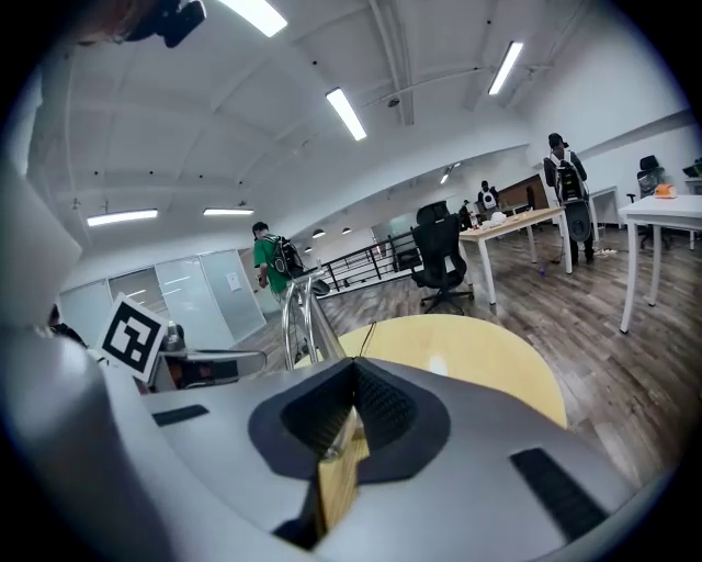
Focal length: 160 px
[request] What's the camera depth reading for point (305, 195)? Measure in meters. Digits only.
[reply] 4.17
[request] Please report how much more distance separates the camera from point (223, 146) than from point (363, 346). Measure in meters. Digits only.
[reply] 1.68
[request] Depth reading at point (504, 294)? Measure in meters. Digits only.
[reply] 1.47
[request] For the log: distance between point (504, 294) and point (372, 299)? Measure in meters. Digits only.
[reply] 2.17
